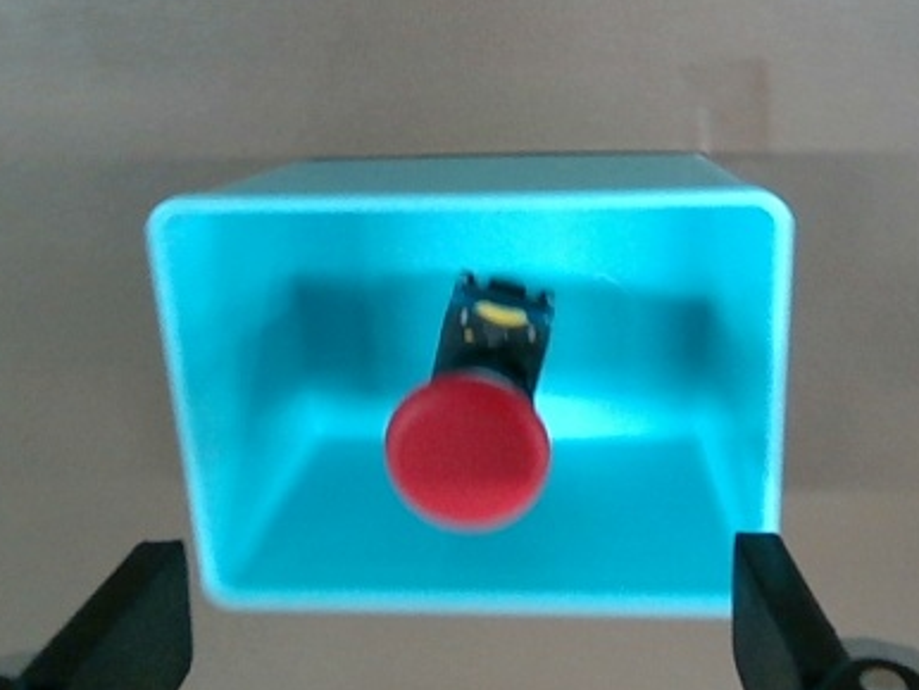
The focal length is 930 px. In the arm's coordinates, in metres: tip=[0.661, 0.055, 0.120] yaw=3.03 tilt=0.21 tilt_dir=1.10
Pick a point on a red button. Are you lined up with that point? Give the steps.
Red button: pixel (467, 455)
Where the gripper would land: (492, 430)
Error right in the image ~ -0.006 m
Error up in the image ~ -0.007 m
Image right, in the arm's axes = (cos(yaw), sin(yaw)) = (cos(3.03), sin(3.03)) = (-0.994, 0.111)
Image up, in the arm's axes = (-sin(yaw), cos(yaw)) = (-0.111, -0.994)
Move = error right * image right + error up * image up = -0.006 * (-0.994, 0.111) + (-0.007) * (-0.111, -0.994) = (0.007, 0.006) m
Target = tip + move = (0.661, 0.055) + (0.007, 0.006) = (0.668, 0.061) m
Length of the move = sqrt(0.007**2 + 0.006**2) = 0.009 m
Lined up (within 0.02 m)? 0.009 < 0.02, so yes
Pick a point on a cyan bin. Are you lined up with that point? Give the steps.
Cyan bin: pixel (467, 203)
Where the gripper would land: (492, 430)
Error right in the image ~ -0.006 m
Error up in the image ~ 0.051 m
Image right, in the arm's axes = (cos(yaw), sin(yaw)) = (cos(3.03), sin(3.03)) = (-0.994, 0.111)
Image up, in the arm's axes = (-sin(yaw), cos(yaw)) = (-0.111, -0.994)
Move = error right * image right + error up * image up = -0.006 * (-0.994, 0.111) + 0.051 * (-0.111, -0.994) = (0.000, -0.051) m
Target = tip + move = (0.661, 0.055) + (0.000, -0.051) = (0.661, 0.004) m
Length of the move = sqrt(0.000**2 + (-0.051)**2) = 0.051 m
Lined up (within 0.02 m)? 0.051 >= 0.02, so no
